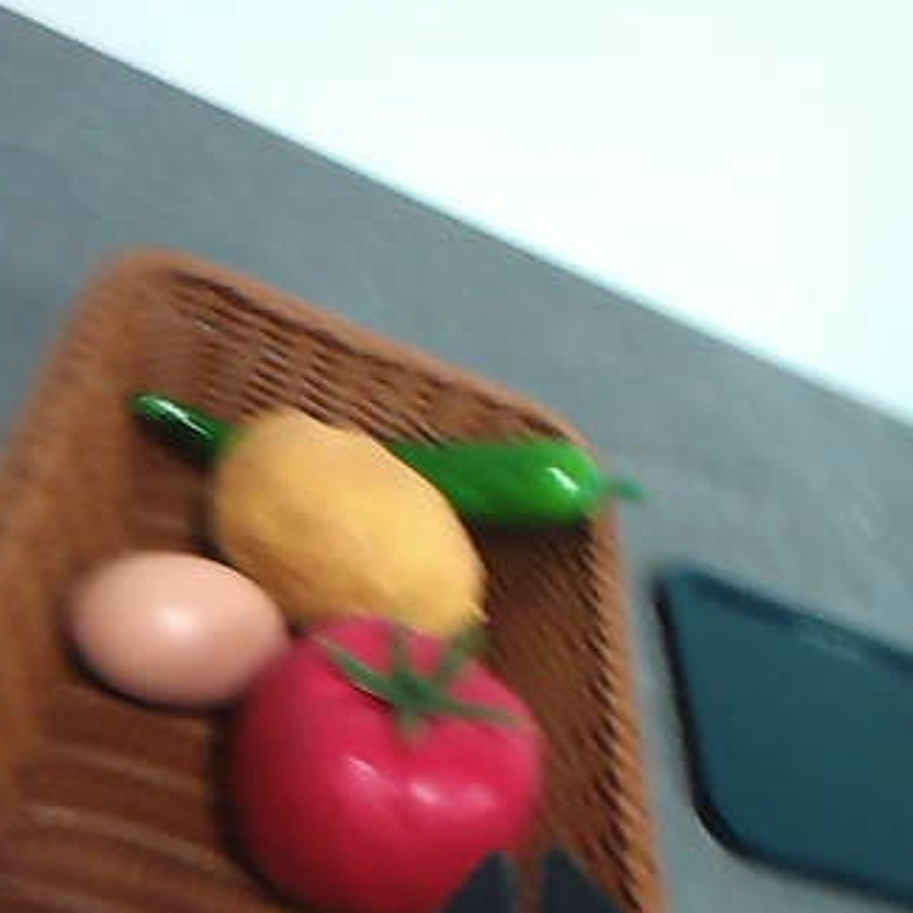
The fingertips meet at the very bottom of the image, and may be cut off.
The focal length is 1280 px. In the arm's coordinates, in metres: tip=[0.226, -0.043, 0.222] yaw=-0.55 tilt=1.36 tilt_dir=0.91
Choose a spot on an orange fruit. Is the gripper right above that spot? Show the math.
Orange fruit: at (348, 519)
Where the gripper would land: below the image
Gap right in the image ≈ -0.001 m
Gap up in the image ≈ 0.249 m
Image right, in the arm's axes = (cos(yaw), sin(yaw)) = (cos(-0.55), sin(-0.55)) = (0.853, -0.523)
Image up, in the arm's axes = (-sin(yaw), cos(yaw)) = (0.523, 0.853)
Move = gap right × image right + gap up × image up = -0.001 × (0.853, -0.523) + 0.249 × (0.523, 0.853) = (0.129, 0.213) m
Target = tip + move = (0.226, -0.043) + (0.129, 0.213) = (0.355, 0.170) m
Distance to move = √(0.129² + 0.213²) = 0.249 m
Lined up (within 0.02 m)? 0.249 ≥ 0.02, so no
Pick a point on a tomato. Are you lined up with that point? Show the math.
Tomato: at (384, 779)
Where the gripper would land: below the image
Gap right in the image ≈ 0.022 m
Gap up in the image ≈ 0.145 m
Image right, in the arm's axes = (cos(yaw), sin(yaw)) = (cos(-0.55), sin(-0.55)) = (0.853, -0.523)
Image up, in the arm's axes = (-sin(yaw), cos(yaw)) = (0.523, 0.853)
Move = gap right × image right + gap up × image up = 0.022 × (0.853, -0.523) + 0.145 × (0.523, 0.853) = (0.095, 0.112) m
Target = tip + move = (0.226, -0.043) + (0.095, 0.112) = (0.321, 0.069) m
Distance to move = √(0.095² + 0.112²) = 0.147 m
Lined up (within 0.02 m)? 0.147 ≥ 0.02, so no
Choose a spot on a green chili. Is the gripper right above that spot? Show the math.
Green chili: at (502, 483)
Where the gripper would land: below the image
Gap right in the image ≈ 0.050 m
Gap up in the image ≈ 0.310 m
Image right, in the arm's axes = (cos(yaw), sin(yaw)) = (cos(-0.55), sin(-0.55)) = (0.853, -0.523)
Image up, in the arm's axes = (-sin(yaw), cos(yaw)) = (0.523, 0.853)
Move = gap right × image right + gap up × image up = 0.050 × (0.853, -0.523) + 0.310 × (0.523, 0.853) = (0.205, 0.238) m
Target = tip + move = (0.226, -0.043) + (0.205, 0.238) = (0.431, 0.195) m
Distance to move = √(0.205² + 0.238²) = 0.314 m
Lined up (within 0.02 m)? 0.314 ≥ 0.02, so no
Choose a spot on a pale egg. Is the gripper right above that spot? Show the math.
Pale egg: at (173, 629)
Where the gripper would land: below the image
Gap right in the image ≈ -0.037 m
Gap up in the image ≈ 0.200 m
Image right, in the arm's axes = (cos(yaw), sin(yaw)) = (cos(-0.55), sin(-0.55)) = (0.853, -0.523)
Image up, in the arm's axes = (-sin(yaw), cos(yaw)) = (0.523, 0.853)
Move = gap right × image right + gap up × image up = -0.037 × (0.853, -0.523) + 0.200 × (0.523, 0.853) = (0.073, 0.190) m
Target = tip + move = (0.226, -0.043) + (0.073, 0.190) = (0.299, 0.147) m
Distance to move = √(0.073² + 0.190²) = 0.204 m
Lined up (within 0.02 m)? 0.204 ≥ 0.02, so no
